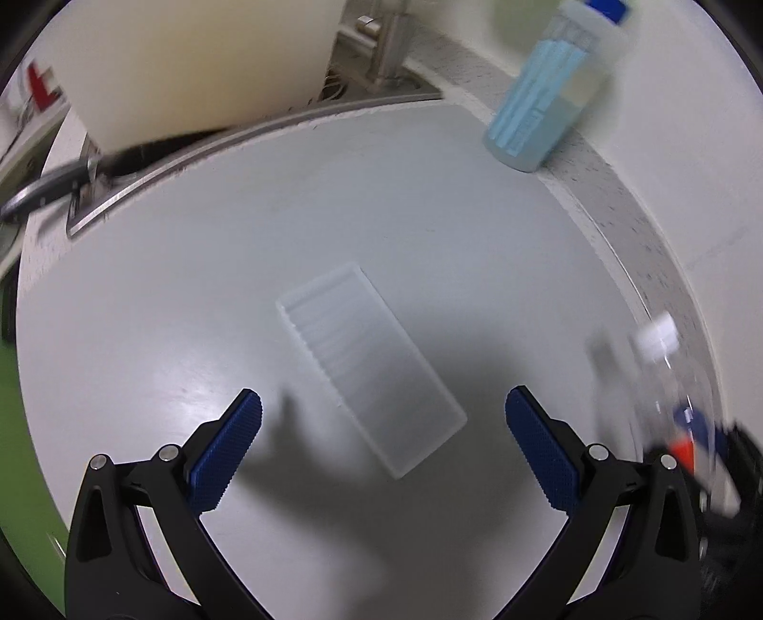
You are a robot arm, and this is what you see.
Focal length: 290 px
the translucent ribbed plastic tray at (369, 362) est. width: 5.0 centimeters.
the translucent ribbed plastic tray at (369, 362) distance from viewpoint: 14.9 centimeters.
